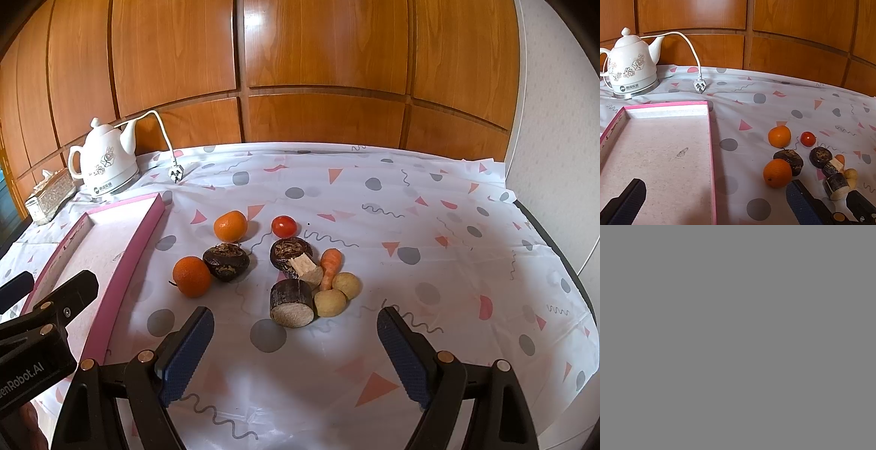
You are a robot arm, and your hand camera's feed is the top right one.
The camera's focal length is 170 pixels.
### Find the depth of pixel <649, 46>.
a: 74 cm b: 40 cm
b: 40 cm

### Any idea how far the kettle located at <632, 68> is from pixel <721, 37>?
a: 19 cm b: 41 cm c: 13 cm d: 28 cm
d: 28 cm

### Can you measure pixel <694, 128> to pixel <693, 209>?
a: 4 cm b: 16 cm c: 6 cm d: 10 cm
b: 16 cm

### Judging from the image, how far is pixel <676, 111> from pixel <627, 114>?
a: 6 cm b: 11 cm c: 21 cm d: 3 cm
b: 11 cm

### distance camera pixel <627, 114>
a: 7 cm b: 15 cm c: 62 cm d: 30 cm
d: 30 cm

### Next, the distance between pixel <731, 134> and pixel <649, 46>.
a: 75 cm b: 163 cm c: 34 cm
c: 34 cm

